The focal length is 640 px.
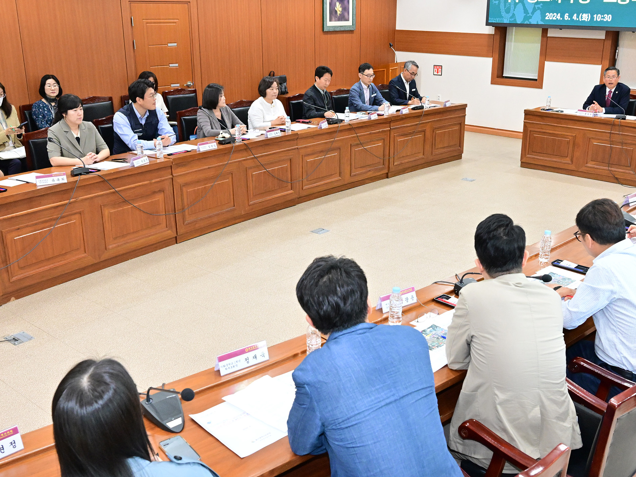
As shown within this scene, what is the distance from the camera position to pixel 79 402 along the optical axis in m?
1.24

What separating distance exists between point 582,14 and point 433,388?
8597 mm

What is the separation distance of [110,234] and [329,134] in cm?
259

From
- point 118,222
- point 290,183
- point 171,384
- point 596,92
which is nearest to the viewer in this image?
point 171,384

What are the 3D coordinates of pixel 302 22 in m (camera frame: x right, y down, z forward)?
(-0.23, -3.34, 9.90)

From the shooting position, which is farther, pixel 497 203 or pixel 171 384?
pixel 497 203

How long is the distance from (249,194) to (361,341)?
14.9 feet

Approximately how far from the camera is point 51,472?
1.88 meters

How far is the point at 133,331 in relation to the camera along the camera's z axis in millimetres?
4160

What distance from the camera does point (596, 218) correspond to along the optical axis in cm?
251

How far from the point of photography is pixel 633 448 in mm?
1933

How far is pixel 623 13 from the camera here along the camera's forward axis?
27.4ft

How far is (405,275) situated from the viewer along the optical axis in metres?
4.86

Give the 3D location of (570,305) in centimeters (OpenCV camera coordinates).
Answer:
(101, 27, 247)

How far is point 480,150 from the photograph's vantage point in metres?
9.24

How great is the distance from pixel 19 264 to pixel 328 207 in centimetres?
302

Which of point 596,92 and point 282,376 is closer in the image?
point 282,376

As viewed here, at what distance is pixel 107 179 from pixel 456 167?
479 centimetres

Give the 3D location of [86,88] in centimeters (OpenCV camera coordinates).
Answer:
(-266, -174, 761)

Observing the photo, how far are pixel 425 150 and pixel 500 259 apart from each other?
6111 mm

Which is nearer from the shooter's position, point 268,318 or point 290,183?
point 268,318

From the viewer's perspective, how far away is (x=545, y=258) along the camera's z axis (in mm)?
3380

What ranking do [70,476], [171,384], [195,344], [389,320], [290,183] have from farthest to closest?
[290,183] → [195,344] → [389,320] → [171,384] → [70,476]
